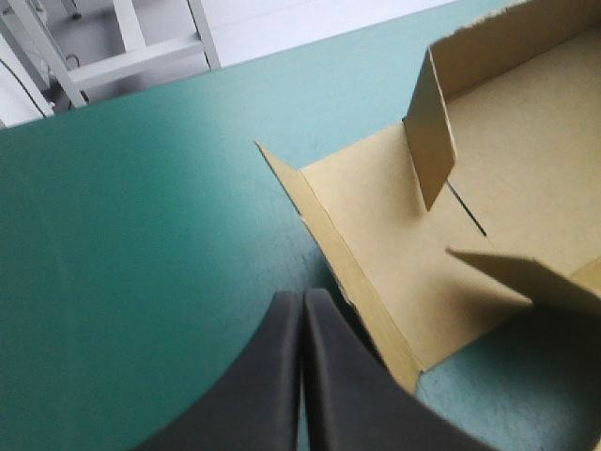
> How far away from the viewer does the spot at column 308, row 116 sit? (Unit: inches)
~20.1 inches
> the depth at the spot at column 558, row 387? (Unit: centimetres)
~31.4 centimetres
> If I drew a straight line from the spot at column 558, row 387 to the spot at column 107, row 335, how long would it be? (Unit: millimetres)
~325 millimetres
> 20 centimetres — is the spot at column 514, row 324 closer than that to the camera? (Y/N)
N
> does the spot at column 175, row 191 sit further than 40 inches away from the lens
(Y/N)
N
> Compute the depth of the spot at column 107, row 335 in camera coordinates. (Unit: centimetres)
~36.1 centimetres
